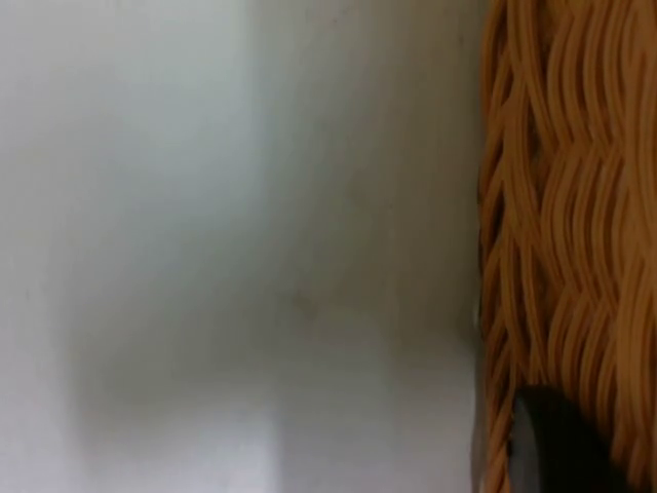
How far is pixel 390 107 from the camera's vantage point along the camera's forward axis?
13.1 cm

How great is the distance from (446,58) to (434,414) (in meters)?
0.081

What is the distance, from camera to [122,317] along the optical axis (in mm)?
112

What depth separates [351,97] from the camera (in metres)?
0.126

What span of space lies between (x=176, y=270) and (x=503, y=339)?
2.74 inches

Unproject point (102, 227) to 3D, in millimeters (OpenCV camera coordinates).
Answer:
(-39, -5, 108)

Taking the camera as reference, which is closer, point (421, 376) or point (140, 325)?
point (140, 325)

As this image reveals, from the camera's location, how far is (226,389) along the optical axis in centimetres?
12.4

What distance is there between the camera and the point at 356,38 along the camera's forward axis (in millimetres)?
125

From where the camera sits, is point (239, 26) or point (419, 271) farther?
point (419, 271)

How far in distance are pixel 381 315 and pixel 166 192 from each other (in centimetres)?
5.4

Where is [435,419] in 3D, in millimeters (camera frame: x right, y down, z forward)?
(25, 39, 150)

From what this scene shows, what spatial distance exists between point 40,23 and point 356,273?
0.073 metres

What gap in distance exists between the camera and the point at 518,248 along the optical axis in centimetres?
12.4

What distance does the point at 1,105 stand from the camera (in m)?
0.098

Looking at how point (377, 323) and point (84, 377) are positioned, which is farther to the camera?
point (377, 323)

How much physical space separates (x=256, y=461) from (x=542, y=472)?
0.185ft

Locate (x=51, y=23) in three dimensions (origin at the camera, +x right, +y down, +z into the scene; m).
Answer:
(-0.044, -0.037, 0.099)

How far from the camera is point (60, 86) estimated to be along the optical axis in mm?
101

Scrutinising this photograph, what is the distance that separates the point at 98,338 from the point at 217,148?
0.040 metres

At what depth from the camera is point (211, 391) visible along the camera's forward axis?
0.122 meters
